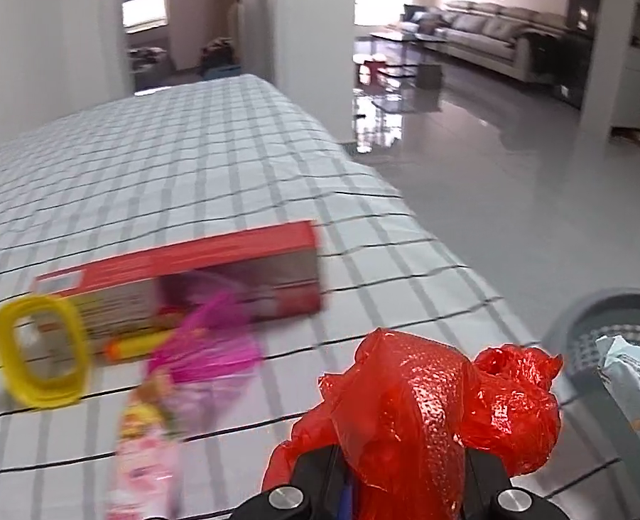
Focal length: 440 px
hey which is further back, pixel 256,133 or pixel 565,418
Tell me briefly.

Pixel 256,133 is farther.

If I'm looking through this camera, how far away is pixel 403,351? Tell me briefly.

It's 10.5cm away.

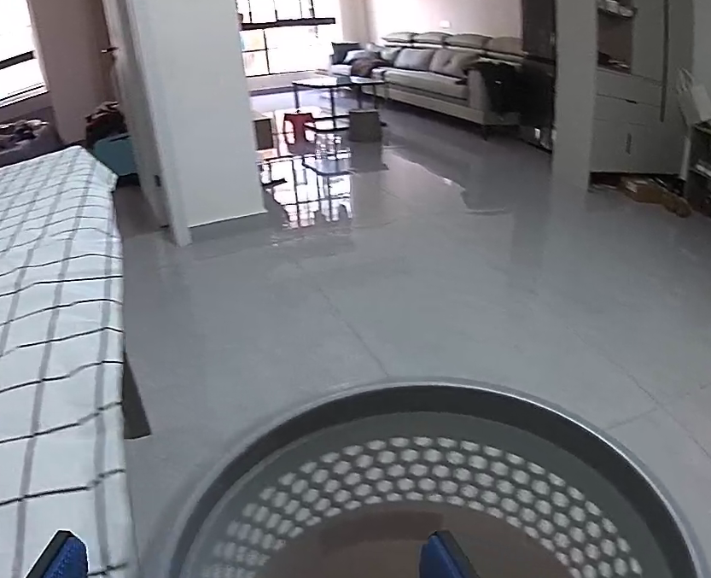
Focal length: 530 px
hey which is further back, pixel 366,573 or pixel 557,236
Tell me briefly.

Pixel 557,236 is farther.

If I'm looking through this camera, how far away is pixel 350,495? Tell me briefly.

It's 30.8cm away.

